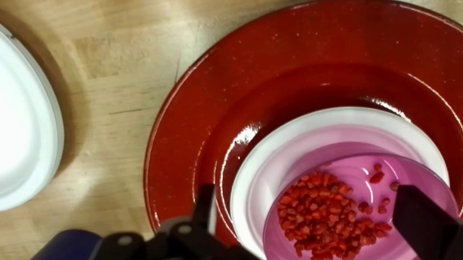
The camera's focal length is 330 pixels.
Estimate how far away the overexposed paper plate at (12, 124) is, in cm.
23.5
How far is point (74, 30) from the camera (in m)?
0.21
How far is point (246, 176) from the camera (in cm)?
23.1
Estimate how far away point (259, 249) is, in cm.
26.1
